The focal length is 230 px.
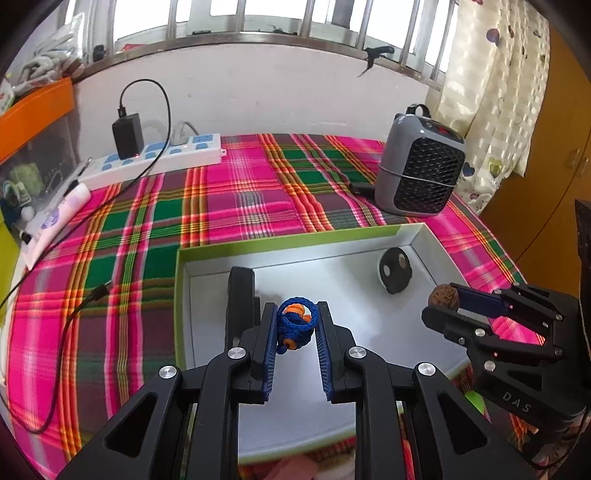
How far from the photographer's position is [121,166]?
0.807 ft

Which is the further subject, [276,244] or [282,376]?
[276,244]

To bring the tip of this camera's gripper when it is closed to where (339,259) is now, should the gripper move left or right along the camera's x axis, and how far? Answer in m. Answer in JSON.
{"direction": "right", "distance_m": 0.041}

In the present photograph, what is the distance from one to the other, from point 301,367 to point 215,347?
6.1cm

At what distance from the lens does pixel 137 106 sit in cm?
30.8

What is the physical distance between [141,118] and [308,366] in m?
0.519

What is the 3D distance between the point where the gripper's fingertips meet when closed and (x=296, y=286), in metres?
0.056

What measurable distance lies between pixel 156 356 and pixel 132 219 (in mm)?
167

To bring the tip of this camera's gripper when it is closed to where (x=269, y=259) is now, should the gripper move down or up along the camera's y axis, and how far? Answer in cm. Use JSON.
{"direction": "up", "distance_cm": 2.8}

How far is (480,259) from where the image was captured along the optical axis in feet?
0.821

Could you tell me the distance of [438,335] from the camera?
6.57 inches

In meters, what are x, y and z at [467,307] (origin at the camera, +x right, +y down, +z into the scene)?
(0.133, 0.043, 0.136)

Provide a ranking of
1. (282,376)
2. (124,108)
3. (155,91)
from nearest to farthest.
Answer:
(282,376) < (124,108) < (155,91)

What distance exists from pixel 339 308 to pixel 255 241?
8.5cm

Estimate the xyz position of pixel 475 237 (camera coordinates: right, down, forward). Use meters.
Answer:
(0.292, -0.022, 0.284)

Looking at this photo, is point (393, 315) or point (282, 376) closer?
point (282, 376)

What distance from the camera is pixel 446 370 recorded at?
0.145 meters

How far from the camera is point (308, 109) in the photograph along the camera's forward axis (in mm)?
441

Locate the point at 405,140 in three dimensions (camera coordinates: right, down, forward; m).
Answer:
(0.116, -0.118, 0.200)

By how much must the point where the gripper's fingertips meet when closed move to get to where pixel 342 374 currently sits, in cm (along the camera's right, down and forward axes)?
(1.7, 0.9, -6.0)

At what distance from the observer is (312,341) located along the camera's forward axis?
156 mm

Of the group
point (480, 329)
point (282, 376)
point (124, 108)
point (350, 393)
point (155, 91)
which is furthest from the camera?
point (155, 91)

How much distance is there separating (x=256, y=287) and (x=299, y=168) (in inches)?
8.38

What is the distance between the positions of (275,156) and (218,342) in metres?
0.294

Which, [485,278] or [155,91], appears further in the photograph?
[155,91]

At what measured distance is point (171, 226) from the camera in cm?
21.2

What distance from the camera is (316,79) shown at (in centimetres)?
39.1
